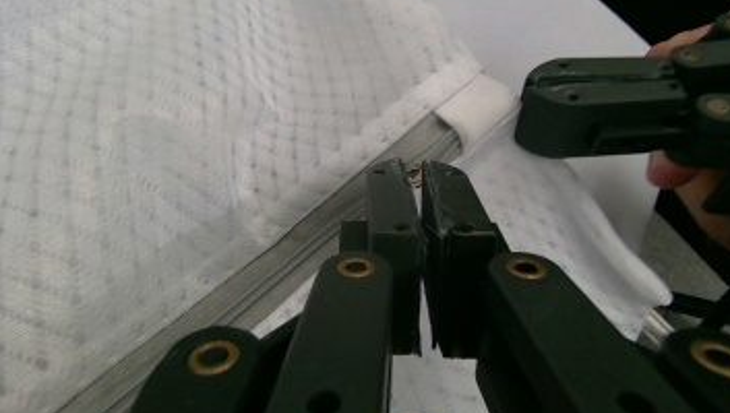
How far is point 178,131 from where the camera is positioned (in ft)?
0.449

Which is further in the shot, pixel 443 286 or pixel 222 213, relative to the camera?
pixel 222 213

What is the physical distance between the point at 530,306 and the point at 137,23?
155mm

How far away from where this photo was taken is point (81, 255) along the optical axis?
113mm

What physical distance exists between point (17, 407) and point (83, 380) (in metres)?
0.022

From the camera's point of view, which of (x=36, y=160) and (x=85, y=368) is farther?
(x=36, y=160)

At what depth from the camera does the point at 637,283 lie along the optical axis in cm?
16.3

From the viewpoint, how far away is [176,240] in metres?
0.105

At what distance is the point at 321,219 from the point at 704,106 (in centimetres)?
10.9

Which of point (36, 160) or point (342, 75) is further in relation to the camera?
point (342, 75)

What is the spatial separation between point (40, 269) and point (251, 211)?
51mm

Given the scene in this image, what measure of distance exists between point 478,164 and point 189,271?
94 mm

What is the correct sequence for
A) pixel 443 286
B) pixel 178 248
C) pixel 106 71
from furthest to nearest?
pixel 106 71 > pixel 178 248 > pixel 443 286

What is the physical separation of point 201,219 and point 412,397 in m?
0.073

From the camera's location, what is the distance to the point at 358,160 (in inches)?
5.20

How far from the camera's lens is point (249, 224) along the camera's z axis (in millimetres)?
115

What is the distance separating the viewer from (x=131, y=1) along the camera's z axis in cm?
15.5

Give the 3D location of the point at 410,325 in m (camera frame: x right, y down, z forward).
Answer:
(0.008, 0.021, 0.081)

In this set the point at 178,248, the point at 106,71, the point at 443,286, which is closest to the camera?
the point at 443,286

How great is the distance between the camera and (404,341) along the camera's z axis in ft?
0.267

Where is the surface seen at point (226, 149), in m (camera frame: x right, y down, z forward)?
(-0.040, -0.016, 0.129)

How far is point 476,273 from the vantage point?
0.080 meters

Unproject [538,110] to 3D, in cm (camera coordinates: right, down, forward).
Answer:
(5.2, -2.9, 13.2)
